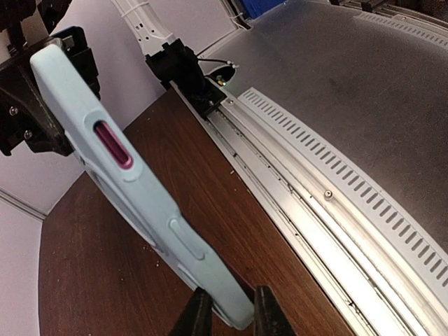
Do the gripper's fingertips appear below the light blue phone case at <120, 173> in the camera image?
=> Yes
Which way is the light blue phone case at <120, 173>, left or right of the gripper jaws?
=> Left
